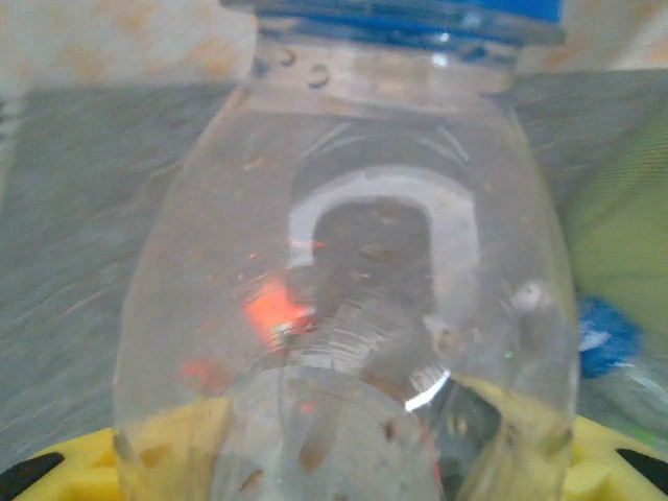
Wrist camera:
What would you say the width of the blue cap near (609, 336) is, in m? roughly 0.050 m
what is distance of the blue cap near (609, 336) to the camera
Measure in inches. roughly 13.1 in
